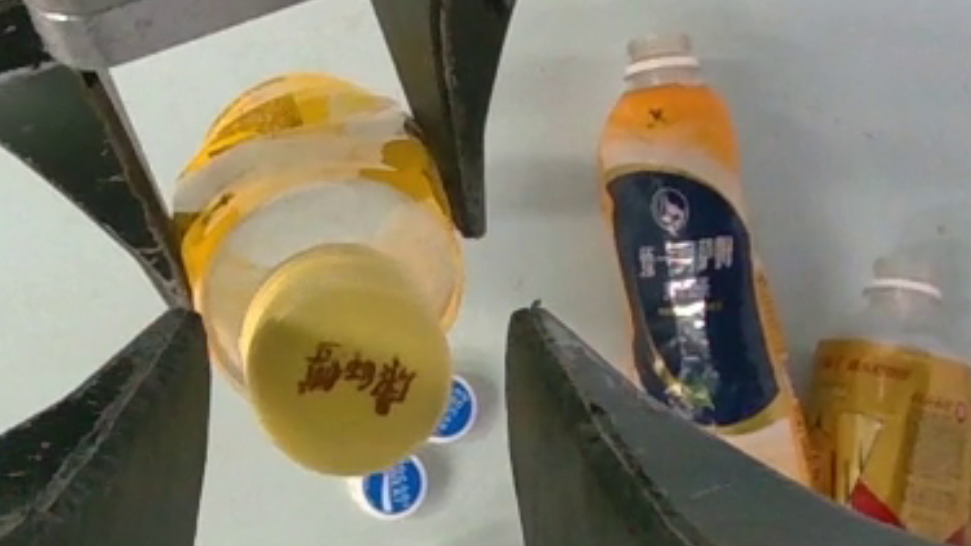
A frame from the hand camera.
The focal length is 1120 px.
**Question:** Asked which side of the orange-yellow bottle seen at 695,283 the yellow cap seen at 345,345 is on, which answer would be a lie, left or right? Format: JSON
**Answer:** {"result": "right"}

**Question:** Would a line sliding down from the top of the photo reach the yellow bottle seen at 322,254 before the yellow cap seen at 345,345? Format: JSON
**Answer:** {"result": "yes"}

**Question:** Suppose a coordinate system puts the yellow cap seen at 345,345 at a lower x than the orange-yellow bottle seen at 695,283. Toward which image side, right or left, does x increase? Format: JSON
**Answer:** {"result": "right"}

